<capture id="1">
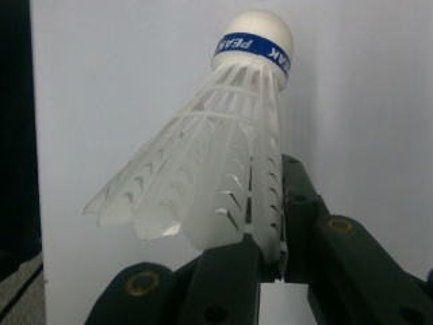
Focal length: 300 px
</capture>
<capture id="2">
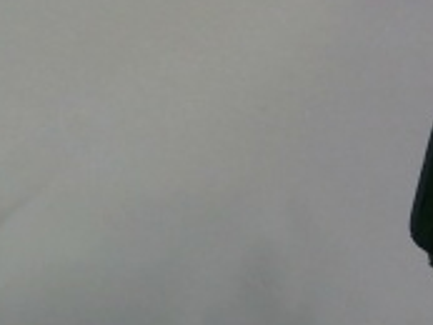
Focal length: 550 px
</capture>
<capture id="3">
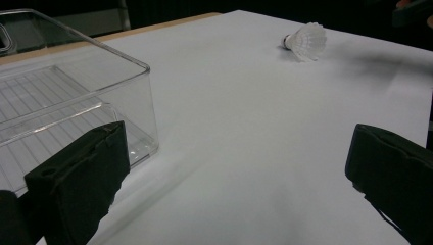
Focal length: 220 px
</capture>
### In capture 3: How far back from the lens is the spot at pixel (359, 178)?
It's roughly 8 cm from the lens.

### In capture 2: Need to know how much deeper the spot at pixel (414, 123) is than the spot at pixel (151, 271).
The spot at pixel (414, 123) sits 8 cm further back.

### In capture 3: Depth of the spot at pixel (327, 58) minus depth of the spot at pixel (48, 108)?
Around 28 cm, I think.

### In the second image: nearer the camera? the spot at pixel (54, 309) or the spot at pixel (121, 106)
That's the spot at pixel (54, 309).

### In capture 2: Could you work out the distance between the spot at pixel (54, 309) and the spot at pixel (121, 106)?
9 cm

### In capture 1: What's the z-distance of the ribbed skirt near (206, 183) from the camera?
Around 7 cm.

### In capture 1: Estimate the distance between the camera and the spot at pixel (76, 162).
I'd estimate 18 cm.

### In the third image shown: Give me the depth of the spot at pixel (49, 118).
Roughly 12 cm from the viewpoint.

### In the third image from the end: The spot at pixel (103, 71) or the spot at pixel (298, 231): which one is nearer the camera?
The closer one is the spot at pixel (298, 231).

